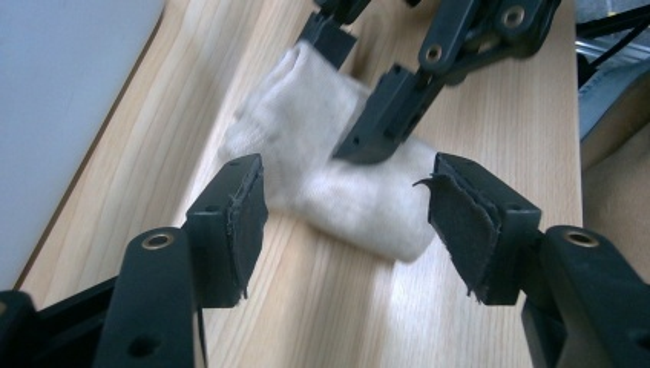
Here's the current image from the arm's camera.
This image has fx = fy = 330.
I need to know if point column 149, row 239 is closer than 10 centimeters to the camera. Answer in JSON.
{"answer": true}
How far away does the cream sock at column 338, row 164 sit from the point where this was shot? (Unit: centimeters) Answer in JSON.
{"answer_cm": 12.5}
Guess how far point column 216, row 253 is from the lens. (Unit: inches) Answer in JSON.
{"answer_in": 2.9}
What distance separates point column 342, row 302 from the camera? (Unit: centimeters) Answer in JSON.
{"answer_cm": 13.1}
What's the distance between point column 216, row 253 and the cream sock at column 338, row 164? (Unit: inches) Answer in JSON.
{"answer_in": 2.5}
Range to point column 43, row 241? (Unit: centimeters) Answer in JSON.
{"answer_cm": 12.9}
